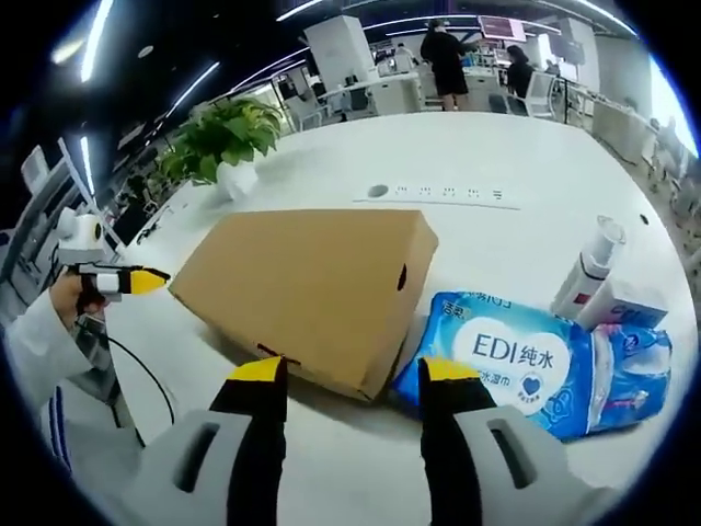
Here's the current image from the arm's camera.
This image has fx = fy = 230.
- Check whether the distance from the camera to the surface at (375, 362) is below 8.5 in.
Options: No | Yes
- Yes
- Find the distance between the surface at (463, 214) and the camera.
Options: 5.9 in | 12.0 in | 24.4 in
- 12.0 in
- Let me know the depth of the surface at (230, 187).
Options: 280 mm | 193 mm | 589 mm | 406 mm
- 589 mm
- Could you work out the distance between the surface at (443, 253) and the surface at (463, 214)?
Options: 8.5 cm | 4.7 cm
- 8.5 cm
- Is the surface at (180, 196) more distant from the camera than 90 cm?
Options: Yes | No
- Yes
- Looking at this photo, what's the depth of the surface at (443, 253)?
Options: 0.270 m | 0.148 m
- 0.270 m
